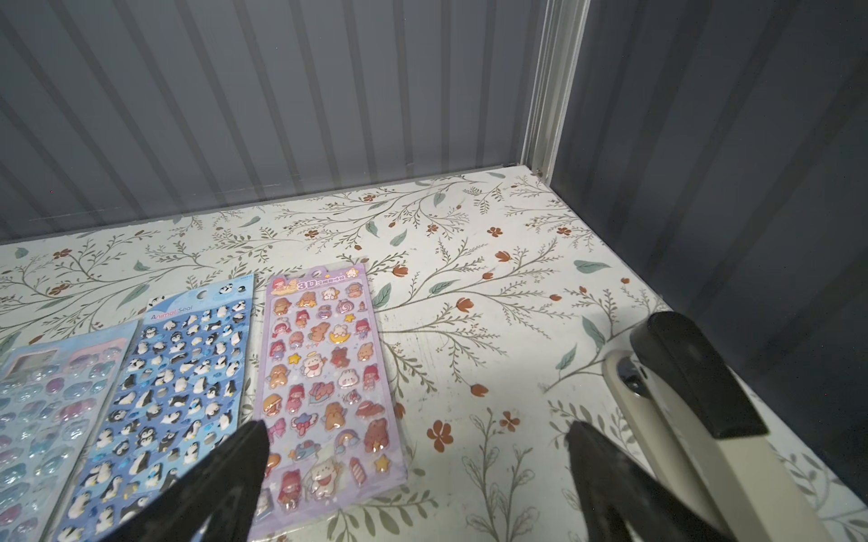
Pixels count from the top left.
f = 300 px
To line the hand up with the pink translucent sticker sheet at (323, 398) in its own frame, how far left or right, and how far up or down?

It's 0.069 metres to the left and 0.086 metres down.

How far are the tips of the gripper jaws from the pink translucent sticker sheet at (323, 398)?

Something like 0.142 metres.

